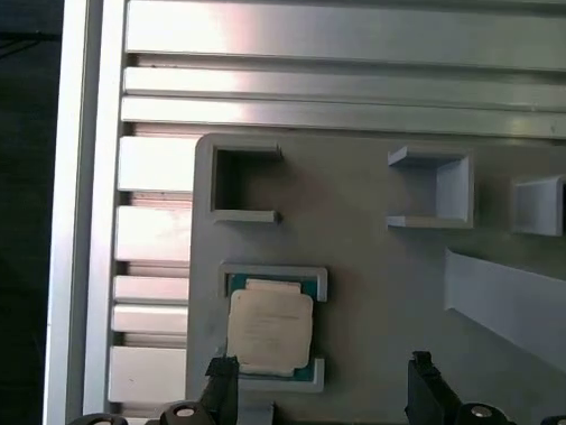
Compared to the spot at pixel x=225, y=307, how much farther from the lens is the spot at pixel x=40, y=395 in centimeters? 87.5 cm.
is the spot at pixel x=6, y=101 behind the spot at pixel x=381, y=53 depth-wise
(yes/no) Yes.
Find the real distance, not the image one, between the spot at pixel x=294, y=65 and the spot at pixel x=381, y=53. Answer in centimeters. 5.1 cm.
How much distance separates the camera from the spot at pixel x=38, y=30 in centimeters? 113.9 cm.
From the camera's point of view, is the spot at pixel x=163, y=82 more than 14 cm away? (yes/no) Yes.
Please tell me the depth of the spot at pixel x=294, y=65 as seen from the camera. Answer in centimeters. 25.5 cm.
